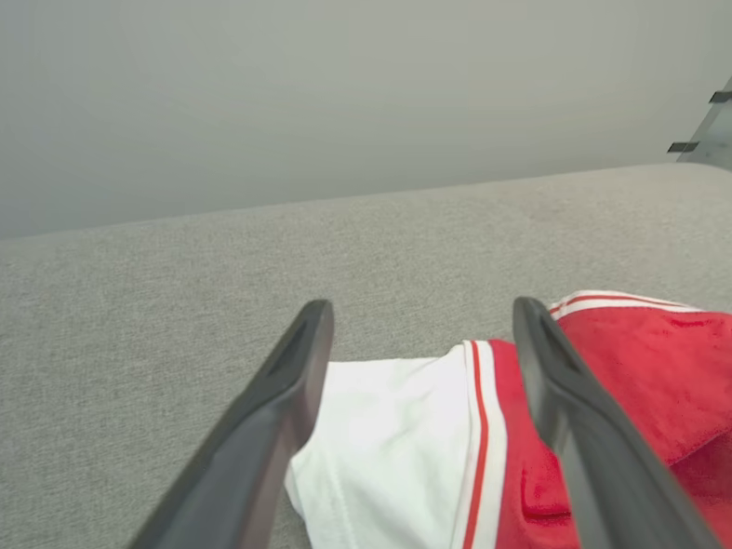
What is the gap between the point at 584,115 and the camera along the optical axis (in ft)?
2.072

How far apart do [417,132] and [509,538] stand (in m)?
0.511

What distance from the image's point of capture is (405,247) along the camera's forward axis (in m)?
0.349

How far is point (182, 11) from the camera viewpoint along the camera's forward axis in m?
0.438

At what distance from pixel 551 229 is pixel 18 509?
0.391m

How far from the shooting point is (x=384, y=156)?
0.603 m

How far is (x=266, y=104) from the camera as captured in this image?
1.710 feet

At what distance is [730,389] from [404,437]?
0.500 feet

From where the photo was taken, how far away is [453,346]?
273mm

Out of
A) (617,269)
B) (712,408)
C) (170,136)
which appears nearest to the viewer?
(712,408)

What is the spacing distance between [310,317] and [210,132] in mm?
493

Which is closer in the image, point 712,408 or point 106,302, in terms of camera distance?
point 712,408

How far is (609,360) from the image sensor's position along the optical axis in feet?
0.724

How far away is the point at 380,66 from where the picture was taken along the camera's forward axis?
51.6cm

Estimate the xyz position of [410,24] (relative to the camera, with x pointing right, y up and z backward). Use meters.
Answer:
(0.049, 0.272, -0.490)

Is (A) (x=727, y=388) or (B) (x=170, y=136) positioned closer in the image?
(A) (x=727, y=388)

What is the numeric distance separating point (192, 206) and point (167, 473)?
1.427ft

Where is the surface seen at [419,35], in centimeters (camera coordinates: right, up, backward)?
(5.9, 26.5, -50.1)

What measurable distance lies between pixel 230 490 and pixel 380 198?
1.204 ft

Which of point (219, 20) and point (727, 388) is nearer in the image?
point (727, 388)

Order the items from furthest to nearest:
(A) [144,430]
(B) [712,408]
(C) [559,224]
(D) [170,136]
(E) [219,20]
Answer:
(D) [170,136] → (E) [219,20] → (C) [559,224] → (A) [144,430] → (B) [712,408]

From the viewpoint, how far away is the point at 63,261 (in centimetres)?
31.4

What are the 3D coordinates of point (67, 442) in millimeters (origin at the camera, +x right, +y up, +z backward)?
(-141, -80, -222)
